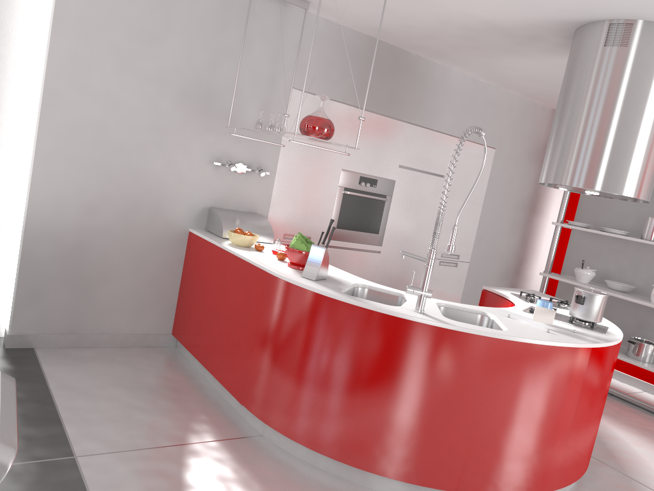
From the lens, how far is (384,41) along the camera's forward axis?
4627mm

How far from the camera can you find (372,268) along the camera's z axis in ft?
16.7

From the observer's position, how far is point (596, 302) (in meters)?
3.19

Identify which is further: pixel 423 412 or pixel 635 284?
pixel 635 284

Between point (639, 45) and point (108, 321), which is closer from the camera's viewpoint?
point (639, 45)

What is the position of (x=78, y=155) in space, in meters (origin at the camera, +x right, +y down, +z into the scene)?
(-1.55, -0.56, 3.55)

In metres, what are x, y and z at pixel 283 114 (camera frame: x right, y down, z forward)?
(-0.31, -0.94, 4.07)

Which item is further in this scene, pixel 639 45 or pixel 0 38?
pixel 0 38

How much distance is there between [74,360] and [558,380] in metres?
2.83

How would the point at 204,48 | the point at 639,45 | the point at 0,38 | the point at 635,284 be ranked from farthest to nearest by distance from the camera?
the point at 635,284 > the point at 204,48 > the point at 0,38 > the point at 639,45

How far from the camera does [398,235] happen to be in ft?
17.0

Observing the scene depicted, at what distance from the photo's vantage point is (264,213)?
4358 millimetres

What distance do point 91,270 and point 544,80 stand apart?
395 centimetres

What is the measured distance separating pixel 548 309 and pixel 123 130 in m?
2.78

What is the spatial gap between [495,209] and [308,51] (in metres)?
2.67

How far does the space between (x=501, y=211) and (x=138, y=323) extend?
12.4 feet

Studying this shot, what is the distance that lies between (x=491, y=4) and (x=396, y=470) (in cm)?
264

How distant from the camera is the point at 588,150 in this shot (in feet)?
10.6

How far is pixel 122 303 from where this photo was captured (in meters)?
3.90

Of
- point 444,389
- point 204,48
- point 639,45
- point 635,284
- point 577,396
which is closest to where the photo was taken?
point 444,389

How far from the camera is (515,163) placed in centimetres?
586

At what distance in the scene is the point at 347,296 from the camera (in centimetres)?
276

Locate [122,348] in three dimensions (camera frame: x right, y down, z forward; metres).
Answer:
(-1.41, 0.71, 3.91)
